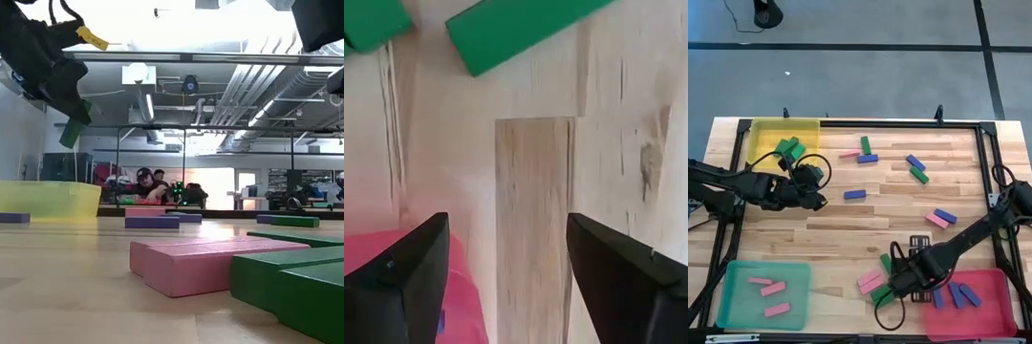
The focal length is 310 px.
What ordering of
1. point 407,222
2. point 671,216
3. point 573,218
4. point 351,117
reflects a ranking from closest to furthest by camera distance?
point 573,218, point 351,117, point 407,222, point 671,216

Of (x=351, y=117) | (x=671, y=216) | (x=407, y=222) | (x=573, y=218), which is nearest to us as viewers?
(x=573, y=218)

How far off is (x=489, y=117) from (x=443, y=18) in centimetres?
4.6

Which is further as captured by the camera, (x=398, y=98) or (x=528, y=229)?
(x=528, y=229)

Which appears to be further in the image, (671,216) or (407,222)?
(671,216)

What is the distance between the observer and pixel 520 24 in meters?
0.122

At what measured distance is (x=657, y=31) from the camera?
146mm

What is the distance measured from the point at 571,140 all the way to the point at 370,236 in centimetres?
11.1

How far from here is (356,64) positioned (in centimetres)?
12.7

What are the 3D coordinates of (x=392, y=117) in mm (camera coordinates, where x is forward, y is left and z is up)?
(136, 56, 25)

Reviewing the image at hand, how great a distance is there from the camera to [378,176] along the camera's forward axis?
0.143m

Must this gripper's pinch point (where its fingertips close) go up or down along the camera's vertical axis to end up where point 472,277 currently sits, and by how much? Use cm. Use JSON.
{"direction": "down", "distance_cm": 4.0}

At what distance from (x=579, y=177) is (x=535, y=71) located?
0.057 meters

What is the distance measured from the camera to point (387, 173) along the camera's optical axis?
0.471 ft

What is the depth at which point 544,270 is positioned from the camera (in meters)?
0.176

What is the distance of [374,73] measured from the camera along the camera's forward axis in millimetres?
129

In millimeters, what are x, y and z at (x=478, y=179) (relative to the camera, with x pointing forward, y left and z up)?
(153, 19, -4)

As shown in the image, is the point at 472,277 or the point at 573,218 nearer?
the point at 573,218

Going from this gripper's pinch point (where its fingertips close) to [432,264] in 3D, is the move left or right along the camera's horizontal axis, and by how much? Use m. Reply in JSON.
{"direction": "left", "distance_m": 0.022}

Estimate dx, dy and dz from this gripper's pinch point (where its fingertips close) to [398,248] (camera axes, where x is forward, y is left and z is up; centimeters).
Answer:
(-3.6, 2.9, 0.0)

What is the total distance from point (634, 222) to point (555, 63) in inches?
3.80

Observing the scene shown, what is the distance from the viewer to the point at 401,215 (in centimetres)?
15.1

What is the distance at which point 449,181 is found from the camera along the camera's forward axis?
0.150 m

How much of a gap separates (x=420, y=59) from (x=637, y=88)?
101 millimetres

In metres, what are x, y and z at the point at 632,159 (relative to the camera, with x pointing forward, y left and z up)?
(0.164, -0.059, 0.007)

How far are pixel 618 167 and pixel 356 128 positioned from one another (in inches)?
5.08

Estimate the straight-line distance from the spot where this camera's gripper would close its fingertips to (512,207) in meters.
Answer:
0.051
